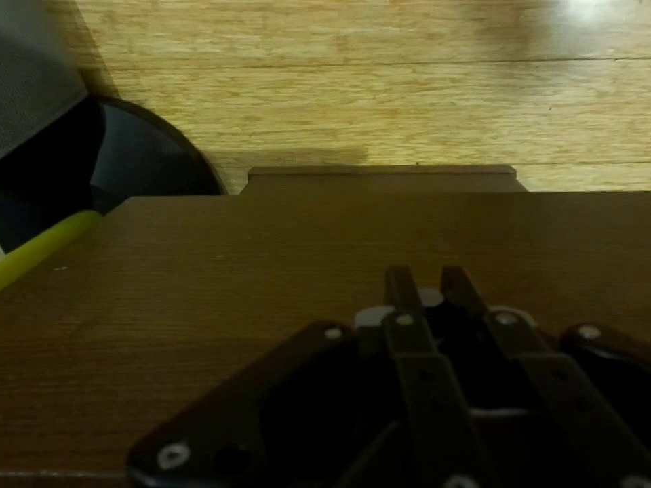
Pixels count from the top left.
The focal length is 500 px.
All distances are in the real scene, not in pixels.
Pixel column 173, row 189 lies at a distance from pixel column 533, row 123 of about 50.6 cm.
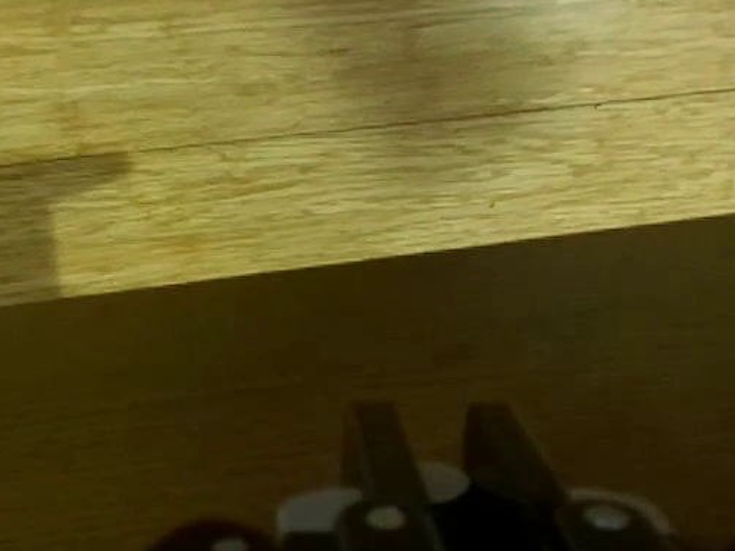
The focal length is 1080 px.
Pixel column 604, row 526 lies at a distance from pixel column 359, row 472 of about 3.4 cm.
